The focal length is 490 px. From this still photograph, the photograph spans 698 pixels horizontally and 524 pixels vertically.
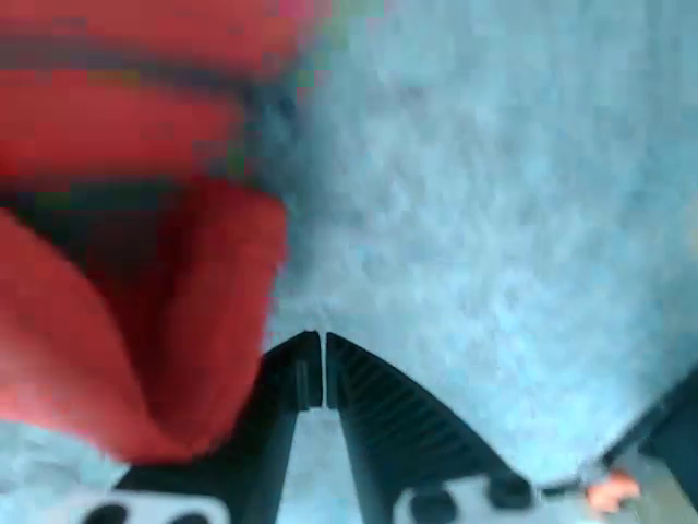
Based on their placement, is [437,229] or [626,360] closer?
[437,229]

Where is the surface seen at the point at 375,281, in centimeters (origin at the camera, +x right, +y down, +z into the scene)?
(1.0, 0.6, 12.8)

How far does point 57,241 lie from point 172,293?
0.03m

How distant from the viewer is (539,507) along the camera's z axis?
0.08 meters

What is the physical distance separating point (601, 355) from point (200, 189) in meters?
0.14

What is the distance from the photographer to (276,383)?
111mm

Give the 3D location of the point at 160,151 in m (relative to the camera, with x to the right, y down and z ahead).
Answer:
(-0.034, -0.020, 0.094)

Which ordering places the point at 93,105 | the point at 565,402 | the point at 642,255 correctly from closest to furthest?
1. the point at 93,105
2. the point at 642,255
3. the point at 565,402

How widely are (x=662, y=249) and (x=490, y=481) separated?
0.272 feet

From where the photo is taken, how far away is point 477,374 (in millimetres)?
169

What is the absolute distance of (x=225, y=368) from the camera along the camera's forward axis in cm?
9.3

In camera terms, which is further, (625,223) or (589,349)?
(589,349)

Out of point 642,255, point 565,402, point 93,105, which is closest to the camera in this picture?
point 93,105

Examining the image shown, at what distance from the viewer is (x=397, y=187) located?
0.10 m

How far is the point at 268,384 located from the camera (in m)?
0.11

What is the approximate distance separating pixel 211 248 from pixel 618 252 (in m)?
0.10

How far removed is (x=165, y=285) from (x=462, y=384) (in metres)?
0.11

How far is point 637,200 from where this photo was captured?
0.11 m

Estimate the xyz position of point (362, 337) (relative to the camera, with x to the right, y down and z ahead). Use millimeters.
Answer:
(7, 24, 146)

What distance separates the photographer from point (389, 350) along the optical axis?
0.500 feet

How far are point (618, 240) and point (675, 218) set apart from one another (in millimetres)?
13

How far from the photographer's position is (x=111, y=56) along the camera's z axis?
8.1 centimetres

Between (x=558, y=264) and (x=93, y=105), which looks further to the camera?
(x=558, y=264)
